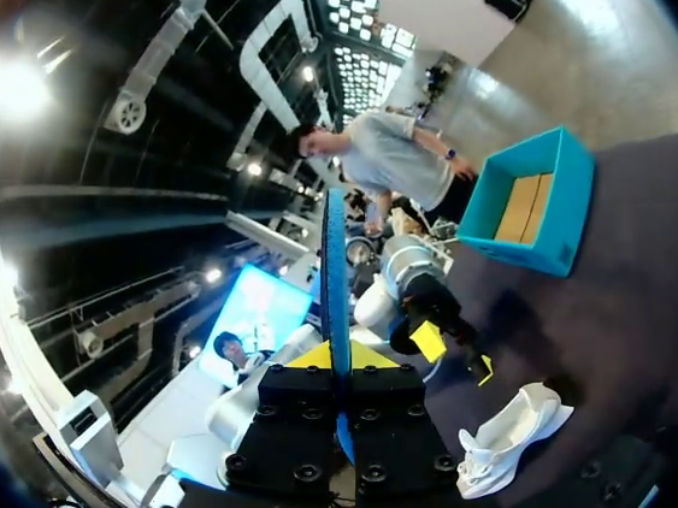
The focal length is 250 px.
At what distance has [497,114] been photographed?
8.451 feet

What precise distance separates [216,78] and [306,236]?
484.2 centimetres

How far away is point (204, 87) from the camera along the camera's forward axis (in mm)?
3387

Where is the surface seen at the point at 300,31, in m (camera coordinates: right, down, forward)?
(-0.971, -5.374, 4.339)

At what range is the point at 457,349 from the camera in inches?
26.13

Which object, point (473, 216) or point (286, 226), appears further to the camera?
point (286, 226)

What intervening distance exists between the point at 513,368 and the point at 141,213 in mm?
5171

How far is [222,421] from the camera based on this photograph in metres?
0.418

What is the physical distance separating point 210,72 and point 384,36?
4.476 m

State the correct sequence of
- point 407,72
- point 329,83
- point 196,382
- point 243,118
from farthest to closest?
point 329,83
point 407,72
point 243,118
point 196,382

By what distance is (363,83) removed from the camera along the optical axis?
20.894 ft

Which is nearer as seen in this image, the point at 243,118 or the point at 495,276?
the point at 495,276

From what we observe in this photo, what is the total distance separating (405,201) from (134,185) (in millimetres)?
4284

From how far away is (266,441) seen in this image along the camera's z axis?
2.28 inches

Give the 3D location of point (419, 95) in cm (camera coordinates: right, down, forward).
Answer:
(227.8, -448.6, 592.3)

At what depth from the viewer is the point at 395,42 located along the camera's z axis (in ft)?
15.668

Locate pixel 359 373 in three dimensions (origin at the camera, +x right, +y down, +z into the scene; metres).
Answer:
(0.007, 0.044, 0.085)

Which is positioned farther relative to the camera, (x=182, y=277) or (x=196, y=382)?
(x=182, y=277)

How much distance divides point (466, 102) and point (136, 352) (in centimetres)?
862.8

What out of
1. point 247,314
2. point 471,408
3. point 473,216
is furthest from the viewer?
point 247,314

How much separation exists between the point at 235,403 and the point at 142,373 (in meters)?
6.109

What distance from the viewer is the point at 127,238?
329.6cm

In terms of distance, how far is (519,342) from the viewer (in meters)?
0.437
